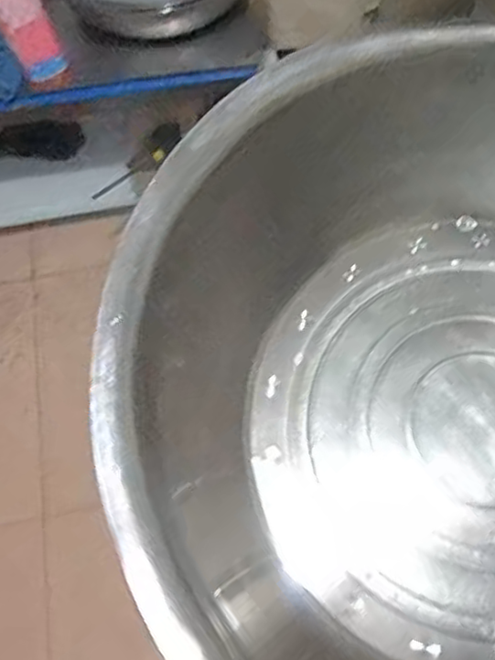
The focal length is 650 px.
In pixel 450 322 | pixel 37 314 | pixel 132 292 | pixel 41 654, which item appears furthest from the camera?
pixel 37 314

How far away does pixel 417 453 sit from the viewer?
58.5 centimetres

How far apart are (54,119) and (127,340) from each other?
131.2 cm

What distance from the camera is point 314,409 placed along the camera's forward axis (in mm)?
602

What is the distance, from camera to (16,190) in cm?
168.7

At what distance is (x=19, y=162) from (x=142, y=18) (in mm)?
532

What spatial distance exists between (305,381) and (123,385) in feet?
0.73

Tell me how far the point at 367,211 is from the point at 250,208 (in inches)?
4.86

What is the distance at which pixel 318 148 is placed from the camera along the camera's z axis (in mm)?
651

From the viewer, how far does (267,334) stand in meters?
0.63

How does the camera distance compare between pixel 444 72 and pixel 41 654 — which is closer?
pixel 444 72

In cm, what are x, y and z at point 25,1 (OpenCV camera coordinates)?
(-34.5, -51.5, 109.8)

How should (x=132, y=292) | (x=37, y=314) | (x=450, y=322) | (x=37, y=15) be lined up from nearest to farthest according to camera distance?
(x=132, y=292), (x=450, y=322), (x=37, y=15), (x=37, y=314)

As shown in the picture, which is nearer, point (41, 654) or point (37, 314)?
point (41, 654)

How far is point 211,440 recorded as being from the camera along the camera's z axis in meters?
0.58

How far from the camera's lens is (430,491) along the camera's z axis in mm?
573

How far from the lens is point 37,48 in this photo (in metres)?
1.18

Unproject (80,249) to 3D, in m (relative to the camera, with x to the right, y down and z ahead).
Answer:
(-0.397, -0.192, 1.638)

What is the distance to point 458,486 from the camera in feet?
1.88

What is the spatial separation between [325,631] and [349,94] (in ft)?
1.62

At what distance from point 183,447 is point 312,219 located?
0.26 metres

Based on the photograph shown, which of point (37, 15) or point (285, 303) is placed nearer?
point (285, 303)

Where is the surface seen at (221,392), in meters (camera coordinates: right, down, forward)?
(-0.022, 0.057, 0.596)
